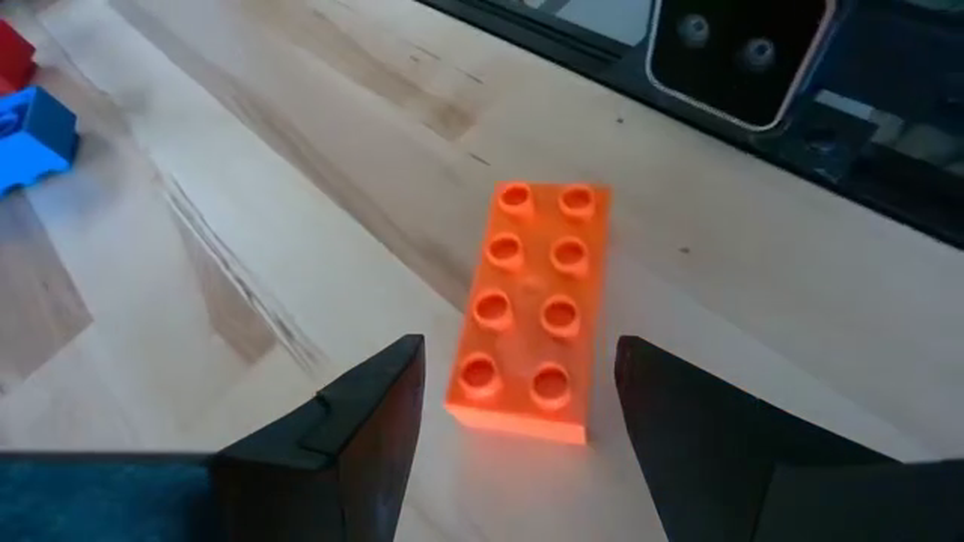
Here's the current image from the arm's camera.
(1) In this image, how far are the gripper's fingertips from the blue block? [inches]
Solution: 9.5 in
